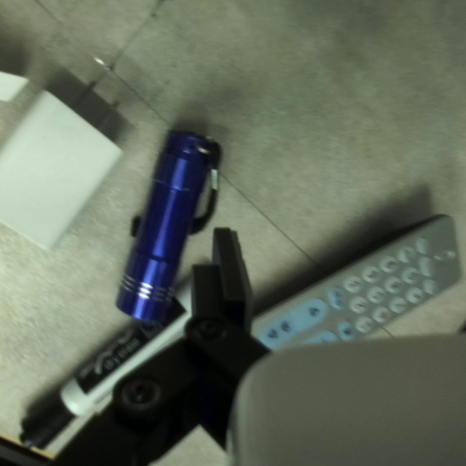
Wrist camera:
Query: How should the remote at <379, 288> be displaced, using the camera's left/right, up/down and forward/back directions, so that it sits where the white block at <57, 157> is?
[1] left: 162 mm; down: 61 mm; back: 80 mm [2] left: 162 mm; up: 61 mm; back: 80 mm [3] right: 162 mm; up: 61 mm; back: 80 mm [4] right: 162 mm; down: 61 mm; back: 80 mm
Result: 2
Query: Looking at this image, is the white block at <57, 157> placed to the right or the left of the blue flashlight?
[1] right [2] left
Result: 2
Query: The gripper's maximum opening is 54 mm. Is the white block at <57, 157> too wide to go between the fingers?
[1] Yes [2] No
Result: 2
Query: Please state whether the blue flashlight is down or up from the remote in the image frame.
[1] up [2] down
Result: 1
